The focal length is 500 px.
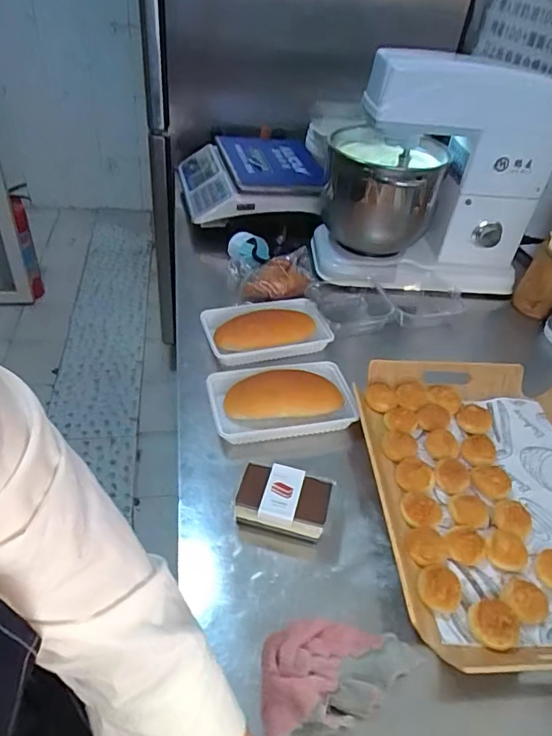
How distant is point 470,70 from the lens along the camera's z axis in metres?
0.774

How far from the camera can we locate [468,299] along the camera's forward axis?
1034 millimetres

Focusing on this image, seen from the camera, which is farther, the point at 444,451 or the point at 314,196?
the point at 314,196

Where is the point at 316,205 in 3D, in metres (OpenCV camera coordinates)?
(0.088, -0.351, 1.087)

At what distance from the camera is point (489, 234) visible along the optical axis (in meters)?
0.985

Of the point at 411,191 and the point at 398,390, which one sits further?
the point at 411,191

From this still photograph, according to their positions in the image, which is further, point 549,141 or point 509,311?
point 509,311

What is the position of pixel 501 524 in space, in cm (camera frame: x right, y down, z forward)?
(27.2, 18.8, 60.8)

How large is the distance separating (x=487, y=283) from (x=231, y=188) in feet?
1.840

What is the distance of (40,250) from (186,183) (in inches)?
55.32

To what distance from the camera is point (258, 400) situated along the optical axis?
2.415ft

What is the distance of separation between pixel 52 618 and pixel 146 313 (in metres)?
1.960

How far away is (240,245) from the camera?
1.012m

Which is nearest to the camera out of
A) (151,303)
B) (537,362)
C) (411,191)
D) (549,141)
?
(549,141)

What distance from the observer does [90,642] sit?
277 millimetres

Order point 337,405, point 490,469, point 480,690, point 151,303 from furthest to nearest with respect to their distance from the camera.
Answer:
point 151,303
point 337,405
point 490,469
point 480,690

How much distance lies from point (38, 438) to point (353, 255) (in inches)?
32.89

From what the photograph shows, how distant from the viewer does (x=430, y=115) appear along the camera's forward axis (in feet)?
2.925

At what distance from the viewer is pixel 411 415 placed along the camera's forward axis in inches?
28.74

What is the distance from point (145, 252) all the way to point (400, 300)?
155.6 cm

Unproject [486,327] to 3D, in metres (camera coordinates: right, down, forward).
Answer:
(0.435, -0.083, 1.042)

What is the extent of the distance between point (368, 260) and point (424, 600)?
2.161 ft

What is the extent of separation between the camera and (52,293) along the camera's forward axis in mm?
2161
